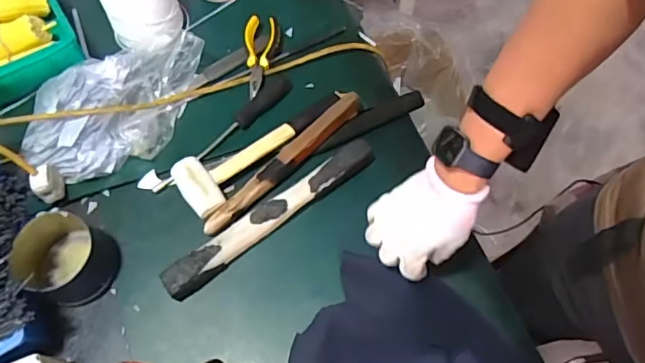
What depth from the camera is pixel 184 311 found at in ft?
2.110

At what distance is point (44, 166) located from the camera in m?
0.676

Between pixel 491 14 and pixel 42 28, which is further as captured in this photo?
pixel 491 14

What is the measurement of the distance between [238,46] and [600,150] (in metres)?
1.410

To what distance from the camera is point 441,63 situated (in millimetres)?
1266

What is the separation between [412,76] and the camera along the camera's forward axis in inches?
52.37

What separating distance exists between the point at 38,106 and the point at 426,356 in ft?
2.058

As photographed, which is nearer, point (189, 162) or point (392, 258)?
point (392, 258)

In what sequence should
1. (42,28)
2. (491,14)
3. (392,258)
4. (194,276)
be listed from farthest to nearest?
(491,14) > (42,28) > (194,276) > (392,258)

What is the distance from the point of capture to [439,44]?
1.280 meters

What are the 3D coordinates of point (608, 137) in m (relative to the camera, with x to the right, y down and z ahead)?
(0.973, -0.150, 1.726)

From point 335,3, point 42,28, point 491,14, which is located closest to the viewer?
point 42,28

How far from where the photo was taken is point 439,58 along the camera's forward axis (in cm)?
124.4

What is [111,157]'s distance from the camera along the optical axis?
70.3 cm

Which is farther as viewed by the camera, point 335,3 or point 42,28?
point 335,3

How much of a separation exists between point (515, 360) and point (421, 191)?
0.761 ft

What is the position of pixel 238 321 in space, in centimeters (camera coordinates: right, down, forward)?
(-10.6, 17.6, 64.0)

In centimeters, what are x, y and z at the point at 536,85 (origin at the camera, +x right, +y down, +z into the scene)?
(19.2, -8.6, 45.6)

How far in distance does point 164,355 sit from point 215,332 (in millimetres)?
65

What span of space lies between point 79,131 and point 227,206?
23.3 centimetres

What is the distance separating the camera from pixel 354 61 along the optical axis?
0.810 m

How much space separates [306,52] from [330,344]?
0.448m

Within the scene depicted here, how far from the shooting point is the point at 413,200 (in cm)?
56.4
